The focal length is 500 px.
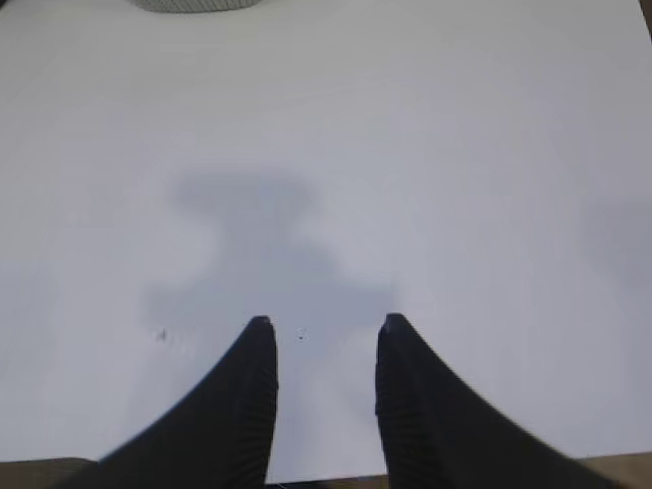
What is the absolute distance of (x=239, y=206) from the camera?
1.202 ft

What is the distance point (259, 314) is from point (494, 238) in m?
0.172

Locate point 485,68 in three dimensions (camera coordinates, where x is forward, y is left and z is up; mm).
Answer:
(391, -122, 121)

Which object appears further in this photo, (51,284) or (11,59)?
(11,59)

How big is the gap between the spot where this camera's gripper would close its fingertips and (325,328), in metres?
0.223

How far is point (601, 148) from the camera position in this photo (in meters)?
0.368

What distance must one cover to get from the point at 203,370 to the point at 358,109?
0.722ft

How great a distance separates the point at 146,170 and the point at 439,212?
22.0cm

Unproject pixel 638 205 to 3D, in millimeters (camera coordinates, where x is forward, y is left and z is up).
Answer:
(355, -218, 14)

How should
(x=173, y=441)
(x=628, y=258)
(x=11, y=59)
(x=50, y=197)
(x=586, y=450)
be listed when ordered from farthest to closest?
(x=11, y=59), (x=50, y=197), (x=628, y=258), (x=586, y=450), (x=173, y=441)

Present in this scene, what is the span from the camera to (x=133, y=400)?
1.088 ft

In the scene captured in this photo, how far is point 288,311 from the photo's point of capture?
34.4cm

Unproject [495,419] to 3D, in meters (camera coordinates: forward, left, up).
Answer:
(0.076, -0.025, -0.029)

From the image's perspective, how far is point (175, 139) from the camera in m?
0.384

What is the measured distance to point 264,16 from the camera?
0.413 metres

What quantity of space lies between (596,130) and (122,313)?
0.365 metres

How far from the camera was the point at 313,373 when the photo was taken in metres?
0.332

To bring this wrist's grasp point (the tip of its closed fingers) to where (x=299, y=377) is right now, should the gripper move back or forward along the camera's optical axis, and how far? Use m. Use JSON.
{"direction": "forward", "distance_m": 0.210}

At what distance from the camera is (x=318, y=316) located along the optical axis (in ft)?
1.122

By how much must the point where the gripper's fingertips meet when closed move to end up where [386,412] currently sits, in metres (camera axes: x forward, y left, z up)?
(-0.016, -0.013, -0.014)

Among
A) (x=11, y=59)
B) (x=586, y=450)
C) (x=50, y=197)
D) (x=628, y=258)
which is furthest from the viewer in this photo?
(x=11, y=59)

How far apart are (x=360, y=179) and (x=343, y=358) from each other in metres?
0.128

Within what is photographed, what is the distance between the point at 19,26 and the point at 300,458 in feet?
1.334

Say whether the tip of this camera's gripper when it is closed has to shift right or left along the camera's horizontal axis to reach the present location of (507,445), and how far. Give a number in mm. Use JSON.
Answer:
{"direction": "right", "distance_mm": 26}

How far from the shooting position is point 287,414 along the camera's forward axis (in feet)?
1.067

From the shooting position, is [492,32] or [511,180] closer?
[511,180]

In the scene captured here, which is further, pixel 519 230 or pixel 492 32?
pixel 492 32
